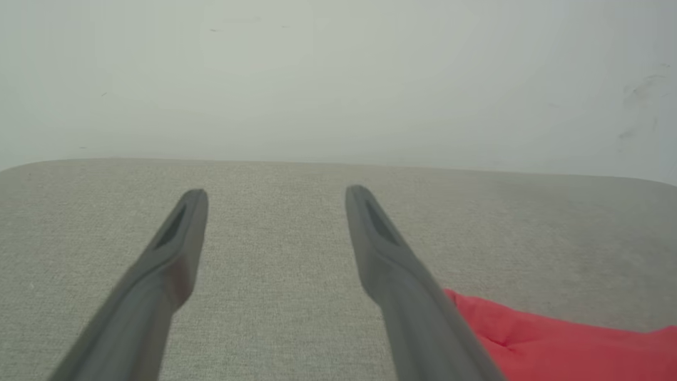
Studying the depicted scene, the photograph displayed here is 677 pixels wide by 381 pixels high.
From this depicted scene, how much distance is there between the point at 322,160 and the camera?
2.377 ft

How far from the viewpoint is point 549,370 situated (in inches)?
10.00

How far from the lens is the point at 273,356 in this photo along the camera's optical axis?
0.797 ft

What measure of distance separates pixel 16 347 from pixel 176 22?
0.522 m

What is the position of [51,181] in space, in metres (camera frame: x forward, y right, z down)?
(0.399, -0.367, -0.010)

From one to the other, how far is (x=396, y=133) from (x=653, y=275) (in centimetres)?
44.2

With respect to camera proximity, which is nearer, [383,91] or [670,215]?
[670,215]

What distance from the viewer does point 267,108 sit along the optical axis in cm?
65.0

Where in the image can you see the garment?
(588, 377)

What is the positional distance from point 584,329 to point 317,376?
8.20 inches

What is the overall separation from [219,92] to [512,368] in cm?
58.5

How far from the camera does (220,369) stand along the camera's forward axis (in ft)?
0.752

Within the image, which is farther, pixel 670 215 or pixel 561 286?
pixel 670 215

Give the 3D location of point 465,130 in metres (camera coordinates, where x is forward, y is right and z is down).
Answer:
(0.738, 0.253, -0.124)

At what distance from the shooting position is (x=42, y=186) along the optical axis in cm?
38.8

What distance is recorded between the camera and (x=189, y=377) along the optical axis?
0.725 ft

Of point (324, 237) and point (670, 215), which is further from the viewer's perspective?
point (670, 215)

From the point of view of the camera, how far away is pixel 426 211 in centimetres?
42.3
